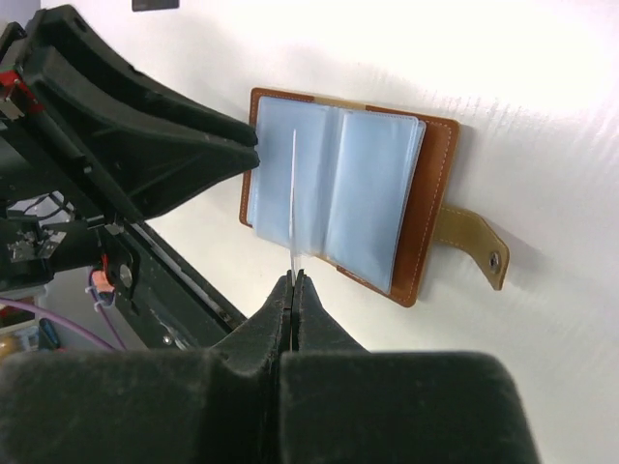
Estimate the distance from the camera to the point at <11, 214>. No need to be exact. 41 centimetres
Estimate the distance from the camera to the point at <560, 298>. No need to be exact. 17 centimetres
Estimate the distance from the camera to the point at <26, 161>. No need to be exact. 19 centimetres
Estimate the distance from the camera to the point at <241, 55>. No need to be exact. 28 centimetres
